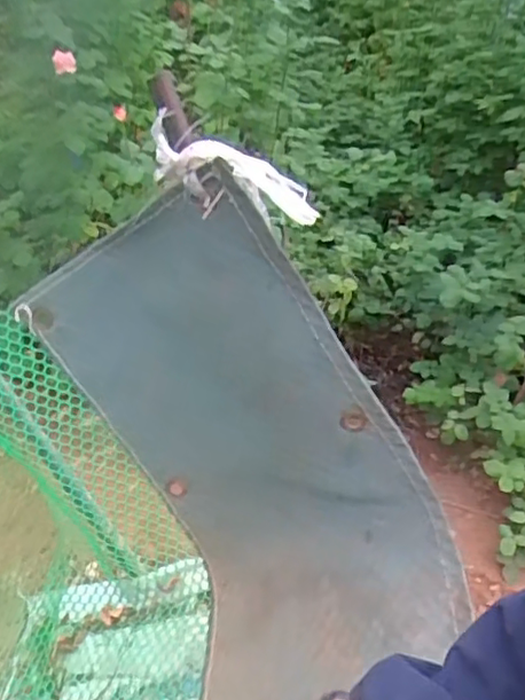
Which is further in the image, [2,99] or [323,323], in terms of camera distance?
[2,99]

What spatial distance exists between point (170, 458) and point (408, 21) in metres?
2.264

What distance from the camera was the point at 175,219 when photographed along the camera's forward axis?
0.692 m

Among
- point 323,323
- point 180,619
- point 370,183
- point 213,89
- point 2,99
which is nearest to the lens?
point 323,323

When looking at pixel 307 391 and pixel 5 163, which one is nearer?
pixel 307 391

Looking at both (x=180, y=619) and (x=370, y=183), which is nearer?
(x=180, y=619)

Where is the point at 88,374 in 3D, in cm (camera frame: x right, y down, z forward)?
(-21.3, 3.0, 81.6)

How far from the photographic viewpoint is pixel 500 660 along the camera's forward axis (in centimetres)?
34.9

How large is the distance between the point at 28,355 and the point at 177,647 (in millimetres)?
423

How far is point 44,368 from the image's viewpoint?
0.820m

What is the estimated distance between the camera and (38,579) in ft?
4.799

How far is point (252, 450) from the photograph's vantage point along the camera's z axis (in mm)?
793

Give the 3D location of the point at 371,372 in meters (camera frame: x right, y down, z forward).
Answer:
(0.347, 0.074, 2.140)

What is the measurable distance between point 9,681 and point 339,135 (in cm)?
232.4

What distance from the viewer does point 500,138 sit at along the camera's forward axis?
6.800ft

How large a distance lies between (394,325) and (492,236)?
393mm

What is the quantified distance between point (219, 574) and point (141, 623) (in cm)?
14.3

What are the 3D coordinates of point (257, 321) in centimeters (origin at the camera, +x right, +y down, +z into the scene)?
(-0.6, -3.0, 72.0)

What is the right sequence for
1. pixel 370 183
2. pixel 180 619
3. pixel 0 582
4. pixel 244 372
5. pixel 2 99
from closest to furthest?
pixel 244 372 → pixel 180 619 → pixel 0 582 → pixel 2 99 → pixel 370 183

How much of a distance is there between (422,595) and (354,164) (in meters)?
1.594

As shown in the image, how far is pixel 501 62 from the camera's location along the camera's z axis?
2.104 meters

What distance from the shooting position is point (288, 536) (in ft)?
2.688

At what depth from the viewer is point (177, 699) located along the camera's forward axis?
2.668 feet
